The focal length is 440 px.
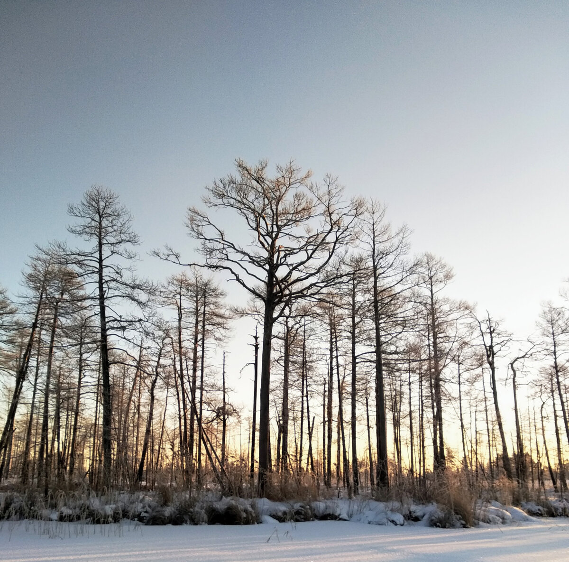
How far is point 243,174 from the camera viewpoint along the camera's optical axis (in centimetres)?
1411

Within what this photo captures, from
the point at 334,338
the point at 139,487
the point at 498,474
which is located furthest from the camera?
the point at 334,338

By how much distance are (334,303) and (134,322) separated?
24.2 ft

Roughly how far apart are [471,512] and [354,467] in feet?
30.7

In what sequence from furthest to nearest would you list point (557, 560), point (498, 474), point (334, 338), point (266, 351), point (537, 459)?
point (537, 459)
point (334, 338)
point (498, 474)
point (266, 351)
point (557, 560)

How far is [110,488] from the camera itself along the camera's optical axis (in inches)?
364

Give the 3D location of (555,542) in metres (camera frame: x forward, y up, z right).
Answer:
(6.33, -3.79, 3.92)

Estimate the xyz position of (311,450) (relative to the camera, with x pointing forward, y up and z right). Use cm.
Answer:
(2248, -871, 138)

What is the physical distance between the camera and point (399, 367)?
680 inches

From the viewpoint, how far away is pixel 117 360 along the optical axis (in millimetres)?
17938

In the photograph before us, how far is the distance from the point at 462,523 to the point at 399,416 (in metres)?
19.1

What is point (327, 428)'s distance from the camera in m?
23.0

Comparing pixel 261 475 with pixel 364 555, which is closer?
pixel 364 555

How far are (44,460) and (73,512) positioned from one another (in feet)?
23.4

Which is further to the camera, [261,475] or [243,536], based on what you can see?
[261,475]

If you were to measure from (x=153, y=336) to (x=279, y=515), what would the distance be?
8.66 metres

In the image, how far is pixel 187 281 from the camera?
2234 centimetres

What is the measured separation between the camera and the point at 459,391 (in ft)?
81.3

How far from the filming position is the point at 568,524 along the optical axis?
9805mm

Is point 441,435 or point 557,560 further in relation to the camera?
point 441,435

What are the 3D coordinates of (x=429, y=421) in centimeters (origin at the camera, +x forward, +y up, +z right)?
(2166, -695, 720)

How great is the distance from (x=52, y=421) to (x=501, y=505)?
2035 centimetres

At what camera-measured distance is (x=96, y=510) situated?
810cm
